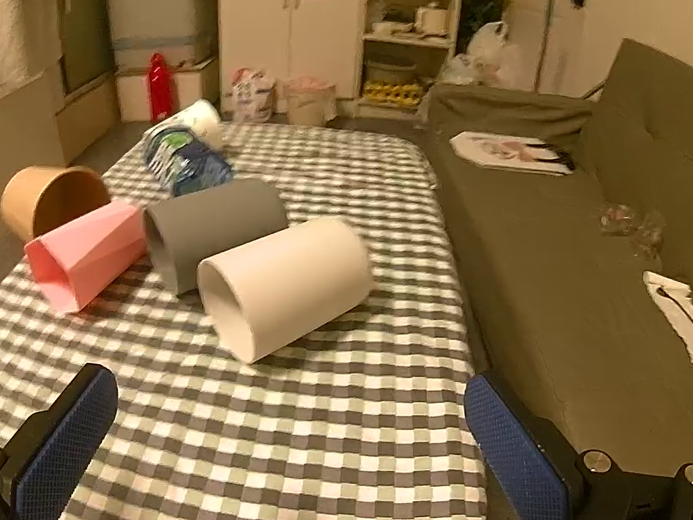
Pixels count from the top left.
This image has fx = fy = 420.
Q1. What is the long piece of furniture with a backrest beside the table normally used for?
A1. Sitting or lounging on

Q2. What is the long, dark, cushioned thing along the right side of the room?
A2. A sofa

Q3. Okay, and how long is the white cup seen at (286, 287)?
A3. around 11.8cm

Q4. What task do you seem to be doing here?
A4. Picking up or tidying things on a table

